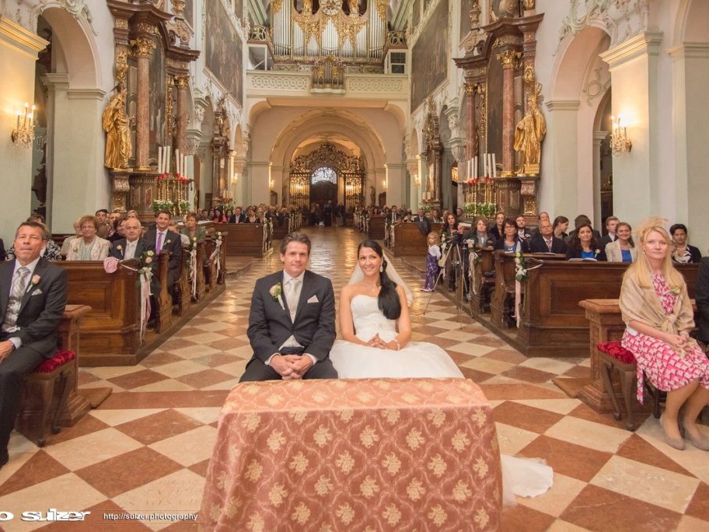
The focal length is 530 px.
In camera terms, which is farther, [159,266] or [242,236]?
[242,236]

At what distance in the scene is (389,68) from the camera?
25.2m

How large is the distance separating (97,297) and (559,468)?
4.60 meters

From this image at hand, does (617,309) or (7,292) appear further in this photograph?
(617,309)

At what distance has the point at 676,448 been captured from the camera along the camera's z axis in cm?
342

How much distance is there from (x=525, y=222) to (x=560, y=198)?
788 mm

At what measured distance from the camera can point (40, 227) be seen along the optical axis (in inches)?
141

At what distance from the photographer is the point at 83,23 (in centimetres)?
901

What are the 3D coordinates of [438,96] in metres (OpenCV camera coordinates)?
(2.98, -6.00, 18.76)

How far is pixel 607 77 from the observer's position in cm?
1023

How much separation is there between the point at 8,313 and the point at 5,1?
5.33 metres

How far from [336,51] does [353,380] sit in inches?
1086

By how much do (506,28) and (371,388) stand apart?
1122cm

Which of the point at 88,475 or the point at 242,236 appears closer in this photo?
the point at 88,475

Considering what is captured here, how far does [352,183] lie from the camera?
35531 millimetres

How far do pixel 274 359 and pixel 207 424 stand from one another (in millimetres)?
1053

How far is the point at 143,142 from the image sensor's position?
1067cm

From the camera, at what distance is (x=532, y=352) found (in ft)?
18.9

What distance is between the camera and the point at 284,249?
11.0 feet

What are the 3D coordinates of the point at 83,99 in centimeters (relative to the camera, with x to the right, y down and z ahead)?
(-494, -303, 963)

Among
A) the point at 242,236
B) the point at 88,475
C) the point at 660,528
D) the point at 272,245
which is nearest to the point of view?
the point at 660,528

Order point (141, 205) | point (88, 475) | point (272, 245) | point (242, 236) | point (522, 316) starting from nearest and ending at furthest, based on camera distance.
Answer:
point (88, 475) < point (522, 316) < point (141, 205) < point (242, 236) < point (272, 245)

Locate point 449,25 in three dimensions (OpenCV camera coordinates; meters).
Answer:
(3.07, -7.75, 17.12)
